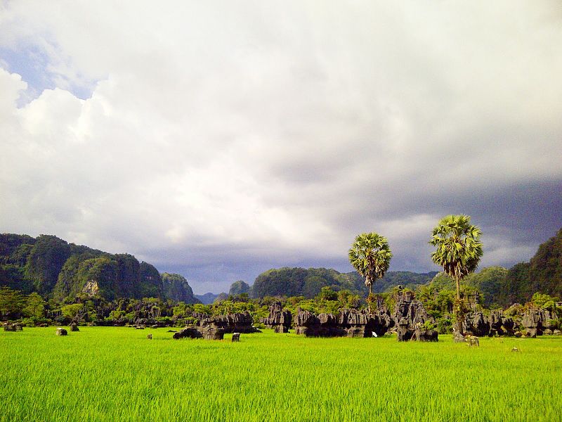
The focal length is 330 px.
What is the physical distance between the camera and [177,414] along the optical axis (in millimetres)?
7785

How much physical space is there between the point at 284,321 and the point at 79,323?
52720mm

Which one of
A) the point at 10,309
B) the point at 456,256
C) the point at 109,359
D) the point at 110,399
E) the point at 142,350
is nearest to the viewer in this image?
the point at 110,399

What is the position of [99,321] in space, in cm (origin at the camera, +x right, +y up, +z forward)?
(-4282, -2609, 7750)

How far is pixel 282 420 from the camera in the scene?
24.5ft

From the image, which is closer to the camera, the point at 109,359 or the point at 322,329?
the point at 109,359

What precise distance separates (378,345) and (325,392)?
1911cm

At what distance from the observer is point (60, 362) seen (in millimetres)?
14789

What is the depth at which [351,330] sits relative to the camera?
40312mm

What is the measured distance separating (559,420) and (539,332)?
5068 cm

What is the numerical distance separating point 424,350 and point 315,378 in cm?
1375

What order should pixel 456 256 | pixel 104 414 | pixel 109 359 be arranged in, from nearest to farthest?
1. pixel 104 414
2. pixel 109 359
3. pixel 456 256

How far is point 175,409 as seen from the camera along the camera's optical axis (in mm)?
7988

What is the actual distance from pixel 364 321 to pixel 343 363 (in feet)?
87.7

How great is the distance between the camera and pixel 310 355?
753 inches

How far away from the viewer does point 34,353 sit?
59.0 ft

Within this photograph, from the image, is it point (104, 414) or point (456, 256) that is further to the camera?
point (456, 256)

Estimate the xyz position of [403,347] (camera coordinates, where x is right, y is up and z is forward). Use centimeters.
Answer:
(950, -1053, 2547)

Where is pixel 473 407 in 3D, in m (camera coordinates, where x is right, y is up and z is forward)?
(5.07, -5.18, 8.67)

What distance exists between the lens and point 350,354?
787 inches

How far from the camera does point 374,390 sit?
10156 millimetres

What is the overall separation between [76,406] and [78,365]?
6.99 m

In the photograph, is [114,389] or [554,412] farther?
[114,389]
